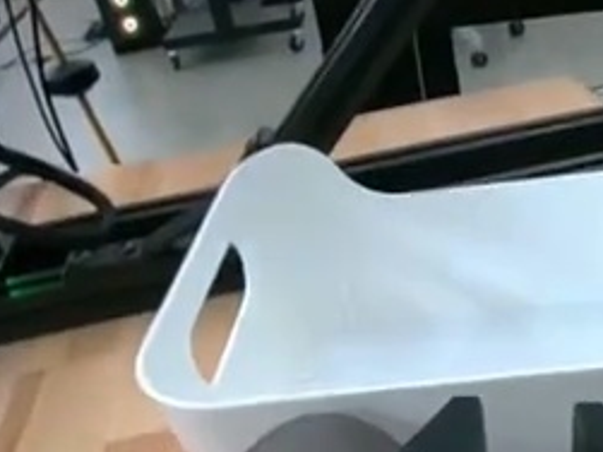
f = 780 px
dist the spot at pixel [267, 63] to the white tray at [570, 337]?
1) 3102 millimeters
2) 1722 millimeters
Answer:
1)
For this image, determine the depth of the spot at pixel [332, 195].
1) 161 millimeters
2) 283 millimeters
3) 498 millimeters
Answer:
2)
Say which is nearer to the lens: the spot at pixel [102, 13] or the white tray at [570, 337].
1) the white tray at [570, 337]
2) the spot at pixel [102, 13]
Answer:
1)
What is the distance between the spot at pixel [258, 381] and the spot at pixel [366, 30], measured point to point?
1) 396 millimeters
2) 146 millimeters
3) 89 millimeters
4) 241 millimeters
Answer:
2)
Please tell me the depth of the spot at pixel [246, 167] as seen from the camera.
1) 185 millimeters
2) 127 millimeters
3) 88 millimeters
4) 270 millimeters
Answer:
4)
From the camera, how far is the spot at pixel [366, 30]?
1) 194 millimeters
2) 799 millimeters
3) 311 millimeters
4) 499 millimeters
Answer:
3)
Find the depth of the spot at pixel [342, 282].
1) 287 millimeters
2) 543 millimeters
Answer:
1)
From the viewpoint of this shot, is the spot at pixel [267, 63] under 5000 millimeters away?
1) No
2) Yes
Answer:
2)
